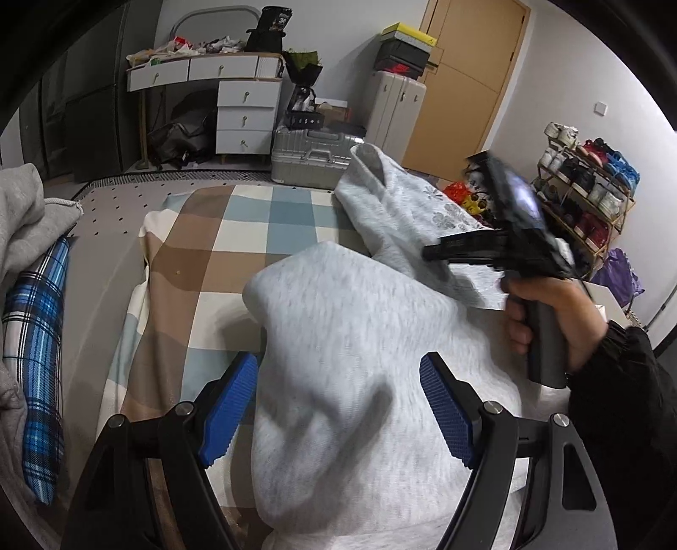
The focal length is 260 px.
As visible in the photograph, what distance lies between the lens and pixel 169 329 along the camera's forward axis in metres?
0.174

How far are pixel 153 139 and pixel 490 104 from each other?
243.4cm

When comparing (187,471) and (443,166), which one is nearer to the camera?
(187,471)

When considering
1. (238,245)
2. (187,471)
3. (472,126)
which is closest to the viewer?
(187,471)

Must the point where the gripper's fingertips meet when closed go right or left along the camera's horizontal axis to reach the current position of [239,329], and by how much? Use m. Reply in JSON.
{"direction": "left", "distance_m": 0.078}

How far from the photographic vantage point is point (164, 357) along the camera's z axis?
0.159 metres

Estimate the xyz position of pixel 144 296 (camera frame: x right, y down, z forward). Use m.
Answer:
(-0.167, 0.006, 0.180)

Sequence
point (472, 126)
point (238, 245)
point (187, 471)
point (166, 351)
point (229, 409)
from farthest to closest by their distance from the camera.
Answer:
point (472, 126), point (238, 245), point (166, 351), point (229, 409), point (187, 471)

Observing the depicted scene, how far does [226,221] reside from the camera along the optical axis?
0.279 metres

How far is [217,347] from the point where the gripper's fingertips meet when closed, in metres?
0.104

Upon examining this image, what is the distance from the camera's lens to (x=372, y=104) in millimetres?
1140

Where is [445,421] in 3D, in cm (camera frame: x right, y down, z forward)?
(3.9, 4.9, 8.3)

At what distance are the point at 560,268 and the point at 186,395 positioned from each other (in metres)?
0.302

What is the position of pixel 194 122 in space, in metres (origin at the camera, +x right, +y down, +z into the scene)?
(-0.829, -0.949, 1.097)

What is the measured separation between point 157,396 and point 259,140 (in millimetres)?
1399

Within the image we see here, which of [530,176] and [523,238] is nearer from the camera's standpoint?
[523,238]

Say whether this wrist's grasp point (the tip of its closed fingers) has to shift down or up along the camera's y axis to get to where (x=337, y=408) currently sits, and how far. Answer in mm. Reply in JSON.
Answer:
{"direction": "down", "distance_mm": 24}

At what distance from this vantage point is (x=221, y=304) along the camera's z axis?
0.205 metres

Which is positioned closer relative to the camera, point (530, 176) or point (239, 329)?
point (239, 329)

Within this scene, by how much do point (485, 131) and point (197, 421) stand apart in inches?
94.96

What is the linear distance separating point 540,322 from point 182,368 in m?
0.285

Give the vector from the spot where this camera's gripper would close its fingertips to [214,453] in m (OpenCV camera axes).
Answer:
(-0.038, 0.016, -0.068)

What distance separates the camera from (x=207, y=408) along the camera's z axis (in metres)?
0.071

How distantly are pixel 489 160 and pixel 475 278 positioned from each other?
0.135 metres

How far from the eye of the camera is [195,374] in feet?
0.523

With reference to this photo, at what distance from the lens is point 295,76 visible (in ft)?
3.556

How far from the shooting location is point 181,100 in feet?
3.367
